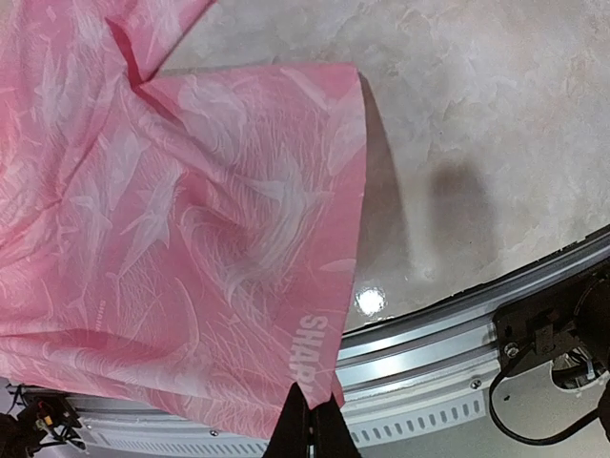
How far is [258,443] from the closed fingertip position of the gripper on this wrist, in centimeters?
27.9

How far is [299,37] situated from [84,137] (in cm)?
20.7

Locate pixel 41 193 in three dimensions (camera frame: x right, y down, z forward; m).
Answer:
(-0.278, -0.036, 0.261)

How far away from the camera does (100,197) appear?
245 mm

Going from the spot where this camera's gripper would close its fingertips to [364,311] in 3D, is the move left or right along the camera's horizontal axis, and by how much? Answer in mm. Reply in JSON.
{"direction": "right", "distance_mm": 43}

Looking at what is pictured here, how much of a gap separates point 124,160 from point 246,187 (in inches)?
4.50

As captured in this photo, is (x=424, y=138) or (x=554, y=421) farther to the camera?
(x=554, y=421)

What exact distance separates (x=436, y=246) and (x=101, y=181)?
0.275 metres

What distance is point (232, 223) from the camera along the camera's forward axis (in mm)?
210

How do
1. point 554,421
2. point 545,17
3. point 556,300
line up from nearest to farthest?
point 545,17, point 556,300, point 554,421

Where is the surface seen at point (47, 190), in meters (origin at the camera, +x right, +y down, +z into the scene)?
(-0.267, -0.039, 0.260)

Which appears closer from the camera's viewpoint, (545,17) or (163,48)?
(545,17)

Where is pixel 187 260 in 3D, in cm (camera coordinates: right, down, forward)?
(-8.2, 2.3, 21.2)

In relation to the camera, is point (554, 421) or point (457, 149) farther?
point (554, 421)

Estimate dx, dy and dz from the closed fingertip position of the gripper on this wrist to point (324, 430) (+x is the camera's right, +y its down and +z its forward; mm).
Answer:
(3, -6, -28)

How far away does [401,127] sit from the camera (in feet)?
0.664

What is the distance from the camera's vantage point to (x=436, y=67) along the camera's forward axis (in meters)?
0.187

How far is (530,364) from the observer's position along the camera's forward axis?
0.707ft

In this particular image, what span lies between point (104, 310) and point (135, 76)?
7.83 inches

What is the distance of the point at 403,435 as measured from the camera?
0.264 m

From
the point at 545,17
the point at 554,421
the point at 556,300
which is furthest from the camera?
the point at 554,421

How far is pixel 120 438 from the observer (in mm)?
365

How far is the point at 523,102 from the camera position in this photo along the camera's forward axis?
180 mm

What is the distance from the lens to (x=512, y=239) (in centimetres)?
20.6

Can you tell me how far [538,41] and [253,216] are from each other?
0.242 m

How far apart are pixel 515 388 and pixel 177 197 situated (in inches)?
12.99

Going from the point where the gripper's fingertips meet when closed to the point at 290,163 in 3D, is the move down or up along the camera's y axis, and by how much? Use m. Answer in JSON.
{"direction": "up", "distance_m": 0.093}
